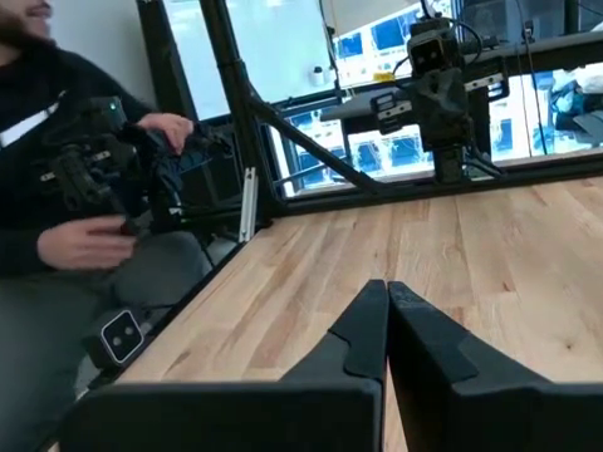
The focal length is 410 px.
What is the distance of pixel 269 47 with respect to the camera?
3.121 meters

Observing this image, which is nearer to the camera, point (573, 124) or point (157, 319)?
point (157, 319)

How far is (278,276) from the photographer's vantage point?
568 millimetres

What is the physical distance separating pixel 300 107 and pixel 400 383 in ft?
10.856

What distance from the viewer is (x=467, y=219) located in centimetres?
59.4

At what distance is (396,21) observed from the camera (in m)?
3.259

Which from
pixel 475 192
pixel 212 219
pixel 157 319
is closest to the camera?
pixel 157 319

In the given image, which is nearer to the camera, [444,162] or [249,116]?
[444,162]

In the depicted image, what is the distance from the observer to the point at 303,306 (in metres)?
0.475

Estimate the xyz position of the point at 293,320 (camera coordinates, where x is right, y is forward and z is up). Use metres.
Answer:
(-0.008, 0.451, -0.104)

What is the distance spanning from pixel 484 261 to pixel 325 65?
3.025 m

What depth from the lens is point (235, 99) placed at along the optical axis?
0.756 meters

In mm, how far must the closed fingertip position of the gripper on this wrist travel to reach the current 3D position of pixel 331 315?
345

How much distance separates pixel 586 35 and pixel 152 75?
2673mm

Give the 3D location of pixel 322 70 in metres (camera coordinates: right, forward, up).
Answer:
(0.170, 3.202, 1.219)

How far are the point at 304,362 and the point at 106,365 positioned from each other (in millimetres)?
433

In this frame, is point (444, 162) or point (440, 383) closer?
point (440, 383)

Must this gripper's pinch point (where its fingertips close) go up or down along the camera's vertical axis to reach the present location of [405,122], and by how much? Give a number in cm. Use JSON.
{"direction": "up", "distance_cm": 16.9}

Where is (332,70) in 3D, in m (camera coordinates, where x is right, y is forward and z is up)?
(0.249, 3.205, 1.224)

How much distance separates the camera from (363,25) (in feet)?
10.730

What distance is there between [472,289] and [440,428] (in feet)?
1.295

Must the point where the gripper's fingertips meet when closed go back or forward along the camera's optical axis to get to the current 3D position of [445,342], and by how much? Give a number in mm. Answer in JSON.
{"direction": "back", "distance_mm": 38}

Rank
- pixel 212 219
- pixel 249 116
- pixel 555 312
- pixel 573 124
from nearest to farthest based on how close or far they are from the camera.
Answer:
pixel 555 312
pixel 249 116
pixel 212 219
pixel 573 124

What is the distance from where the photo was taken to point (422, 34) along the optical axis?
54.8 cm

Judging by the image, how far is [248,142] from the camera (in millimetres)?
779

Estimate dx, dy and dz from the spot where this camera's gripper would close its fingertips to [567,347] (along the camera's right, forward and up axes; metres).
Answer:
(0.193, 0.199, -0.080)

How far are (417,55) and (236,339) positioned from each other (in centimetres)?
44.1
